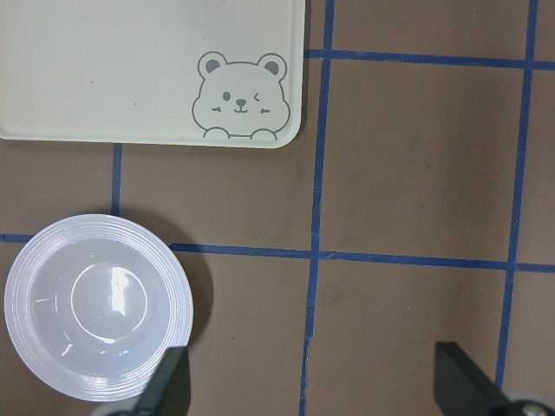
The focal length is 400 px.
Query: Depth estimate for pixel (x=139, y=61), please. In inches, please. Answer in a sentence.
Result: Measured from the camera, pixel (x=139, y=61) is 18.8 inches away.
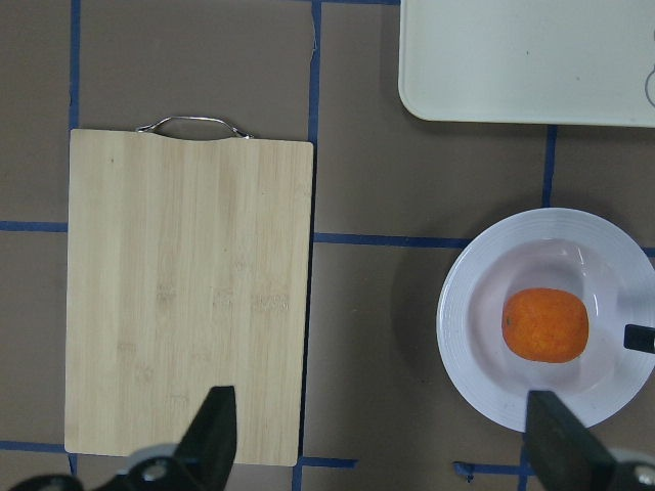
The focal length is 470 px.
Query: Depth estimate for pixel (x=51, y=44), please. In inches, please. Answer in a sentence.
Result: Measured from the camera, pixel (x=51, y=44) is 18.7 inches away.
